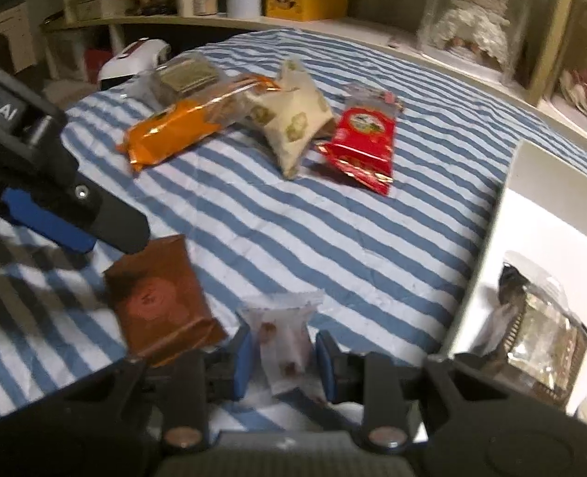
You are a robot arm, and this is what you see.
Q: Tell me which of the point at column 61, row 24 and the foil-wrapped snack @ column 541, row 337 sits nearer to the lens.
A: the foil-wrapped snack @ column 541, row 337
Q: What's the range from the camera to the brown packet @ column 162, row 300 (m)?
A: 0.156 metres
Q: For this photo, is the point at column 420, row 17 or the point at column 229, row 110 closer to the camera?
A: the point at column 229, row 110
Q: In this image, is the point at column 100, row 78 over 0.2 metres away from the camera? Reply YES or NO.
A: YES
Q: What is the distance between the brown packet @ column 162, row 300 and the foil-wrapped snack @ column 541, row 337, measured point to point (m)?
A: 0.191 metres
